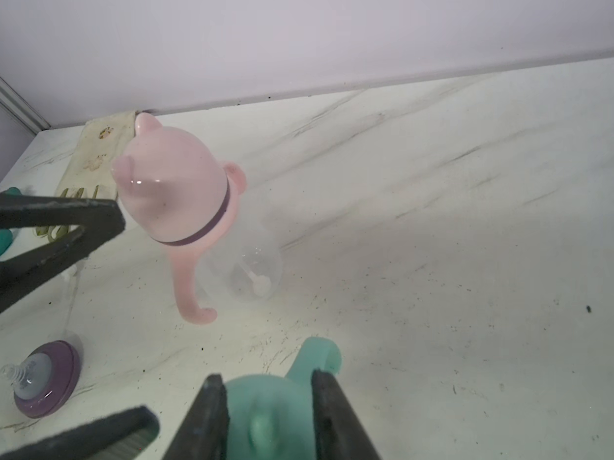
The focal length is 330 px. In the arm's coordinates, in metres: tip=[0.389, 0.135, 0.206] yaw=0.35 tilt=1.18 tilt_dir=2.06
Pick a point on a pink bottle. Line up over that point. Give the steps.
Pink bottle: pixel (179, 190)
Spot straight below the gripper: (355, 456)
Error right in the picture ≈ -0.065 m
Error up in the picture ≈ 0.110 m
Picture right, in the arm's axes = (cos(yaw), sin(yaw)) = (cos(0.35), sin(0.35)) = (0.939, 0.343)
Picture up, in the arm's axes = (-sin(yaw), cos(yaw)) = (-0.343, 0.939)
Move = error right · picture right + error up · picture up = -0.065 · (0.939, 0.343) + 0.110 · (-0.343, 0.939) = (-0.099, 0.081) m
Goal = tip + move = (0.389, 0.135) + (-0.099, 0.081) = (0.290, 0.216) m
Distance to move = √((-0.099)² + 0.081²) = 0.128 m
Already lined up (within 0.02 m)? 0.128 ≥ 0.02, so no
